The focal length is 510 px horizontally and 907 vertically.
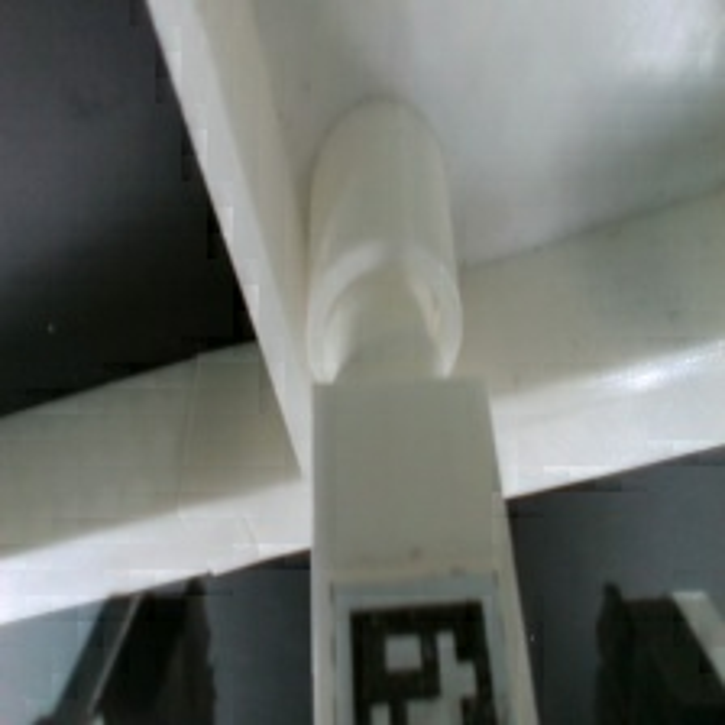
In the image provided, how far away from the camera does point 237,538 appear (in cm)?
14.2

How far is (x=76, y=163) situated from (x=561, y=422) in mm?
121

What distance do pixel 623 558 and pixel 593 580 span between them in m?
0.015

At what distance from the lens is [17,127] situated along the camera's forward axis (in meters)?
0.116

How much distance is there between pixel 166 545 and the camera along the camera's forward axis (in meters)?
0.143

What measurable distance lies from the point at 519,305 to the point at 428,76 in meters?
0.040

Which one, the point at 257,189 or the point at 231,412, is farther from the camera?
the point at 231,412

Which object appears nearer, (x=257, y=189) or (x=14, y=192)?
(x=257, y=189)

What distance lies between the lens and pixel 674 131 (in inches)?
4.70

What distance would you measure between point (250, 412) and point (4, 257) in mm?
67

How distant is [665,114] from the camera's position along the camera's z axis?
0.117m

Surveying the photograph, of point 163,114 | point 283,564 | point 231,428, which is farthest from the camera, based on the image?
point 283,564

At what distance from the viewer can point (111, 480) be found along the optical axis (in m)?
0.144

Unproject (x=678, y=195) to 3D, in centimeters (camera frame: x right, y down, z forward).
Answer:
(7.7, -2.3, 12.8)

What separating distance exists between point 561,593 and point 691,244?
14.3 centimetres

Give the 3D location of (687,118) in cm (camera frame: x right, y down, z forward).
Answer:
(7.4, -3.1, 11.8)

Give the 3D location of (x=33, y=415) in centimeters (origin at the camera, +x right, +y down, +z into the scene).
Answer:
(-10.3, 1.0, 15.9)

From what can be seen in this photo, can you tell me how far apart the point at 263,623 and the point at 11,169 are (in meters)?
0.159

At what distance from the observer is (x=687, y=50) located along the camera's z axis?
0.110 metres

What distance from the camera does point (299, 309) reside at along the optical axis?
11.1 centimetres

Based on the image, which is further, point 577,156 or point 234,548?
point 234,548

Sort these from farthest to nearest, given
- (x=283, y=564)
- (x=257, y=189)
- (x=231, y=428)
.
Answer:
(x=283, y=564), (x=231, y=428), (x=257, y=189)

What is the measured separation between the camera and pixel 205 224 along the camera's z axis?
131 mm
